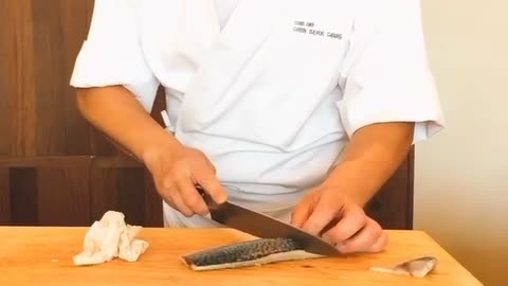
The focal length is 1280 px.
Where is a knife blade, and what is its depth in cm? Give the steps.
Position in the image: (264, 226)
Edges: (196, 188), (339, 253)
Apparent size = sqrt((339 - 196)^2 + (253 - 188)^2) = 157 px
Actual size: about 22.0 cm
Distance = focal length * actual size / apparent size = 1280 * 22.0 / 157 = 179.4 cm
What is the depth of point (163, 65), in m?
2.15
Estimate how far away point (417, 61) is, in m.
2.06
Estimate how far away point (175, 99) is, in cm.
218.4
